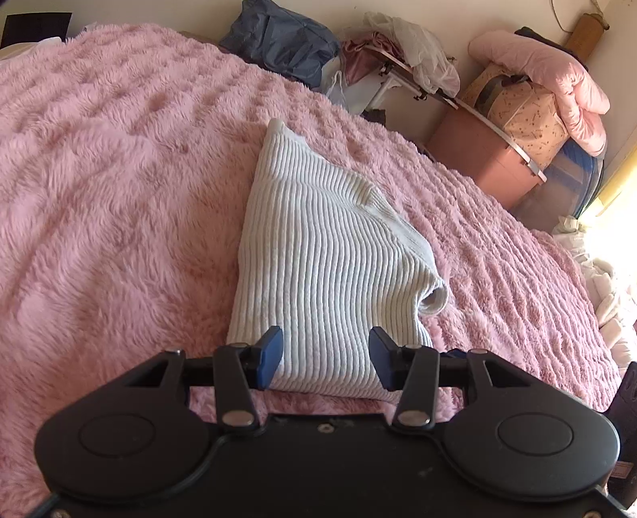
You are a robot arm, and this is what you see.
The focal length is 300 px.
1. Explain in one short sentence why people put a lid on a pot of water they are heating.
A lid traps heat and steam, so the water boils sooner.
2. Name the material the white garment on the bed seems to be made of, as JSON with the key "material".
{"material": "knit fabric"}
3. Between the white ribbed sweater at (x=319, y=255) and the patterned bag at (x=524, y=113), what's the distance, in cm? Digits only.
135.1
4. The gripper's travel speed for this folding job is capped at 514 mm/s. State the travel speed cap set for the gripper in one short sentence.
The gripper's travel speed is capped at 514 mm/s.
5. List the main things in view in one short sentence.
There is a folded white garment on a pink bed cover, with bags, a pink bin and a folded pink quilt behind it, and a black gripper in front.
6. Guess how far the pink storage bin at (x=487, y=163) is from the lens. In cm, please. Digits only.
116.9
7. What distance separates the white ribbed sweater at (x=319, y=255) from the camera, in cm? Digits only.
22.0
8. For this image, determine the depth of the patterned bag at (x=524, y=113). In cm, please. Digits only.
97.7
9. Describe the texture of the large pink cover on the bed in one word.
Fluffy
